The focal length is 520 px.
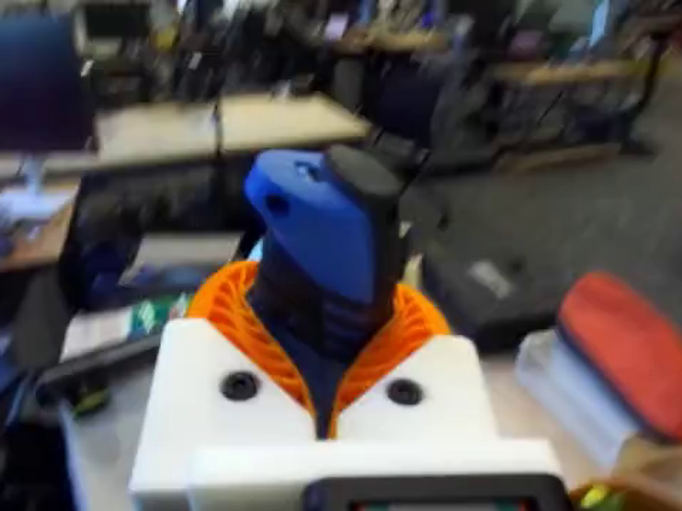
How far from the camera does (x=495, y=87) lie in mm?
4238

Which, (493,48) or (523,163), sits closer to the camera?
(493,48)

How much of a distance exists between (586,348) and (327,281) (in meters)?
0.624

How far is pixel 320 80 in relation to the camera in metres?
3.684

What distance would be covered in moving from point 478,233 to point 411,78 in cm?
104.4

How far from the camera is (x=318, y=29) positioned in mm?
3549

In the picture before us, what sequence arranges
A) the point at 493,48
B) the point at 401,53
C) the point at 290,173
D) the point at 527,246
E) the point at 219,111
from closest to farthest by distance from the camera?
the point at 290,173 → the point at 219,111 → the point at 527,246 → the point at 401,53 → the point at 493,48

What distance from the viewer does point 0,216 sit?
4.641 ft

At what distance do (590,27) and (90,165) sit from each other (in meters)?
3.934

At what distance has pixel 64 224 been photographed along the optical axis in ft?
4.579

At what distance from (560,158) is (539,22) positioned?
1.176 metres

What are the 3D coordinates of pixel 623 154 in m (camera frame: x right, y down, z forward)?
(2.505, -0.908, 4.743)

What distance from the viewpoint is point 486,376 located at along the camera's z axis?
0.743 meters

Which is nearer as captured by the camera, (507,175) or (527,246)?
(527,246)

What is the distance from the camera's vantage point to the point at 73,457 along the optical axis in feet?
0.937

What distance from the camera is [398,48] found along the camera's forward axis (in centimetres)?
349.5

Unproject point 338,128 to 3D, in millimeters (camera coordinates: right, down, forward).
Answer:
(-11, -573, 2331)

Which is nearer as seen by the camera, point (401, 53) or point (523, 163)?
point (401, 53)

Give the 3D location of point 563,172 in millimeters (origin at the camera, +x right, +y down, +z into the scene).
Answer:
(1816, -683, 4343)

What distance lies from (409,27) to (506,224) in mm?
1504

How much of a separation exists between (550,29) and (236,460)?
457.0cm

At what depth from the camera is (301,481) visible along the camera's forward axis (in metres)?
0.090

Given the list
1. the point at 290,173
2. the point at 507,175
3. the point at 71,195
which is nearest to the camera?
the point at 290,173
